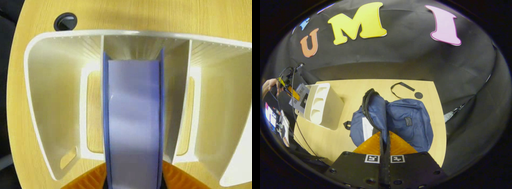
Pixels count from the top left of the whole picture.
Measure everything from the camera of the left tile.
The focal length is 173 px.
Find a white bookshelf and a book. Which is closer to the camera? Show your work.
White bookshelf: at (51, 111), depth ~ 21.0 cm
Book: at (134, 132), depth ~ 11.5 cm
Comparison: 11.5 < 21.0
Closer: book
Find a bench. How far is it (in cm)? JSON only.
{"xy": [127, 2], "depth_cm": 30.9}
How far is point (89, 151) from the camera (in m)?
0.324
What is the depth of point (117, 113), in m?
0.114
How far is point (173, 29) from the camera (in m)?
0.316
